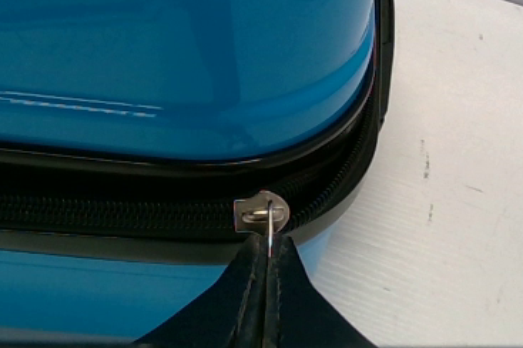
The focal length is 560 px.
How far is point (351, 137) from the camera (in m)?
0.17
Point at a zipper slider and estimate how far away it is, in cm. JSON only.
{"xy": [262, 214], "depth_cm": 14.9}
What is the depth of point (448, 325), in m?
0.28
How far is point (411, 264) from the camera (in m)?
0.30
